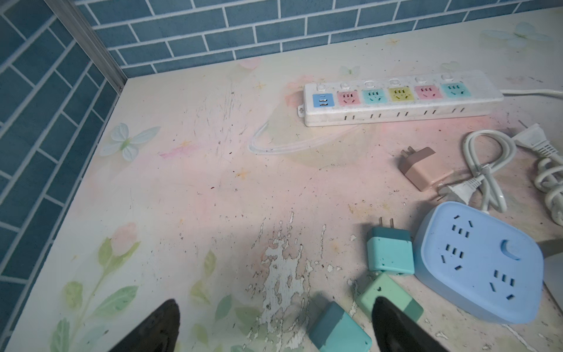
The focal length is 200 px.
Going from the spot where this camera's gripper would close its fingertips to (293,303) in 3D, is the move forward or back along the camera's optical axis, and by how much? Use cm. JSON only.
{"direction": "forward", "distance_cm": 12.6}

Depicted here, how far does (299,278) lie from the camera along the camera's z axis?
0.764 feet

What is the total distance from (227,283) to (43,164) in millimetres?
392

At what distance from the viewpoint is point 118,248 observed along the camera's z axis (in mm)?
279

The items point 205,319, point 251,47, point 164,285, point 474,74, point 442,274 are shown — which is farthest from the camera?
point 251,47

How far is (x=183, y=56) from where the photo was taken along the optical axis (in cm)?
50.3

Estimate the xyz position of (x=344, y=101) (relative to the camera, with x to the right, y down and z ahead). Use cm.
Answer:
(11.6, -13.5, 32.8)

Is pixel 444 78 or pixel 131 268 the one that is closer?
pixel 131 268

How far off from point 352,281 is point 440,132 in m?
0.27

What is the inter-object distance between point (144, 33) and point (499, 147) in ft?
2.34

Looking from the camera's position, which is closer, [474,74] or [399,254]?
[399,254]

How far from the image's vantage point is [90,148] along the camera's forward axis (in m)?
0.44

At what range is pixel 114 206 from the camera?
1.038ft

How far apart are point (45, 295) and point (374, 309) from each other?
15.54 inches

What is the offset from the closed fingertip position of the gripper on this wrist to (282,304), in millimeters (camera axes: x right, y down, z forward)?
(9, 71, 127)

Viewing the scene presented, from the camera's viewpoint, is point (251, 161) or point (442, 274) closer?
point (442, 274)

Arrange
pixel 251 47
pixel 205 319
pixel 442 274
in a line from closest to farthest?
pixel 442 274
pixel 205 319
pixel 251 47

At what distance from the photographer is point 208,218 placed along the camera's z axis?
0.935ft

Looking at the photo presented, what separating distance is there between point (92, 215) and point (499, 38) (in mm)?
844

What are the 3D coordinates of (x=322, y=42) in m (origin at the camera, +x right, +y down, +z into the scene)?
(0.122, -0.350, 0.505)

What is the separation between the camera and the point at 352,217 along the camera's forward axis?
0.26 m

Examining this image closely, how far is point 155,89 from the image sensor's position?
0.47 meters

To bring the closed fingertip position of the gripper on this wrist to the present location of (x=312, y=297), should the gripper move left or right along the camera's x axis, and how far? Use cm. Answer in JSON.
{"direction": "right", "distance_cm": 4.2}

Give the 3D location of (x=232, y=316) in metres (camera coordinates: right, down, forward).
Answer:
(-0.048, 0.134, 0.222)

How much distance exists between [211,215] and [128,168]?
0.639 feet

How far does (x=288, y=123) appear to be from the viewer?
14.19 inches

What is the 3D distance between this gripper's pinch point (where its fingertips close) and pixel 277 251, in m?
0.16
